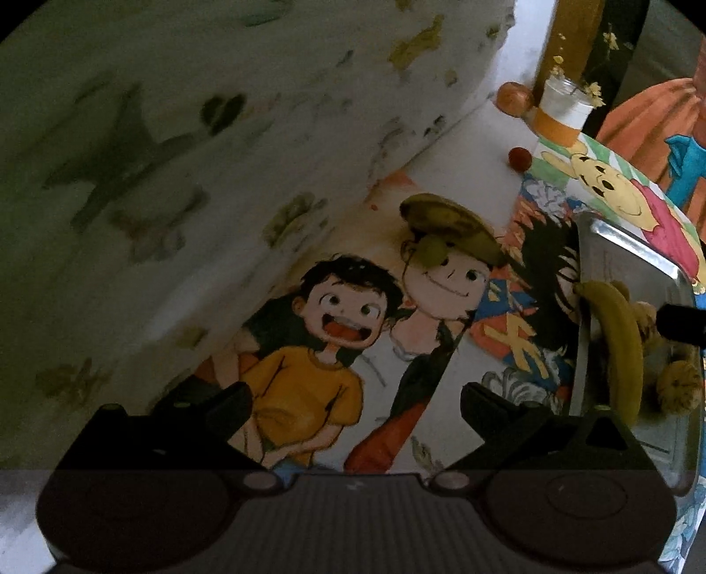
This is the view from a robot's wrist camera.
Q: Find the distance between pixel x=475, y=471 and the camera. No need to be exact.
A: Its depth is about 6cm.
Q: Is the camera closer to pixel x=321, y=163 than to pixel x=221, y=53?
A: no
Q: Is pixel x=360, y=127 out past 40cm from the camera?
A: no
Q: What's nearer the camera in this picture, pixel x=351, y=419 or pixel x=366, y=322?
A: pixel x=351, y=419
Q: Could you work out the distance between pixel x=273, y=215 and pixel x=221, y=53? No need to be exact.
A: Straight line: 8cm.
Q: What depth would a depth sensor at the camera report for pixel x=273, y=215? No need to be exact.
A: Estimated at 15cm.
